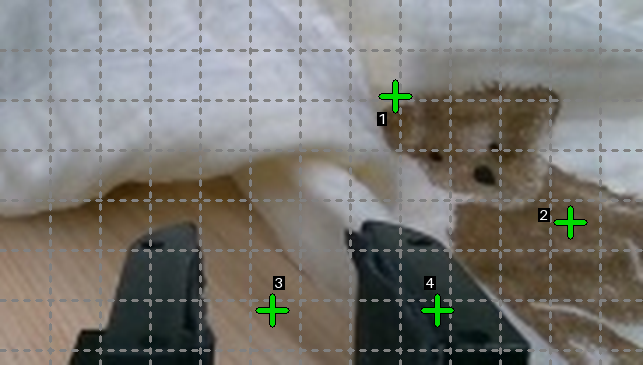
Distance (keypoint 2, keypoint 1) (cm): 4.5
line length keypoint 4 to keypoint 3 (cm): 7.7
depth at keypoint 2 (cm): 16.8
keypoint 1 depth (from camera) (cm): 17.0
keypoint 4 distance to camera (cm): 8.0
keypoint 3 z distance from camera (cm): 15.2
